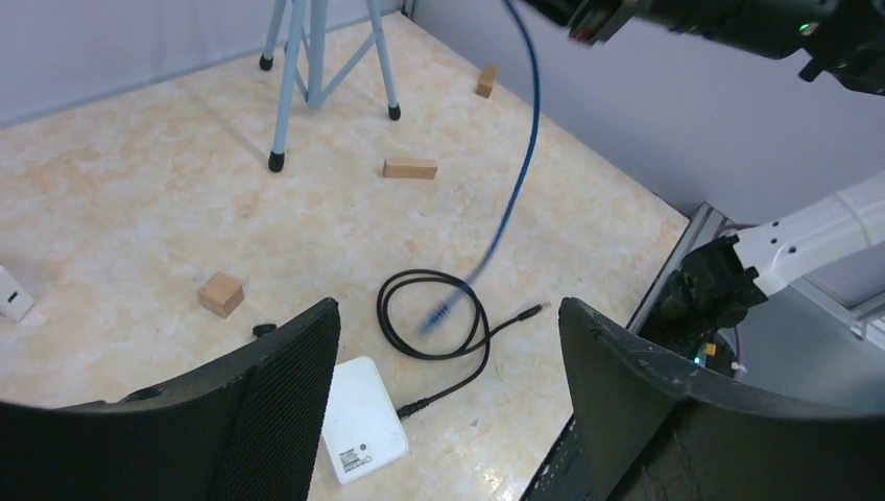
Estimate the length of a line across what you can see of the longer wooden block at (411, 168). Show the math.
Actual size ≈ 7.6 cm
Endpoints: (383, 167), (436, 169)
Size in the image = √((436 - 383)² + (169 - 167)²) = 53 px
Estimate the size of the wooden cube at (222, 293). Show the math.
Actual size ≈ 3.9 cm
Endpoints: (208, 308), (236, 279)
Size in the image = √((236 - 208)² + (308 - 279)²) = 40 px
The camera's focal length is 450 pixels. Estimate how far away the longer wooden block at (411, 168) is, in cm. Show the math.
Distance from the camera = focal length · actual size / size in the image = 450 · 7.6 / 53 = 64.5 cm
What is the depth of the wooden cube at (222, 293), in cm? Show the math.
Distance from the camera = focal length · actual size / size in the image = 450 · 3.9 / 40 = 43.9 cm
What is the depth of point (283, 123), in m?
0.558
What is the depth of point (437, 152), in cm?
70.5
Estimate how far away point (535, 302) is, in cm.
58.5
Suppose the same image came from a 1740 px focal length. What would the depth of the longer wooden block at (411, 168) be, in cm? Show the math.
Distance from the camera = focal length · actual size / size in the image = 1740 · 7.6 / 53 = 249.5 cm
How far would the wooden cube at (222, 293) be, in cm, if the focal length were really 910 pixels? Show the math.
Distance from the camera = focal length · actual size / size in the image = 910 · 3.9 / 40 = 88.7 cm
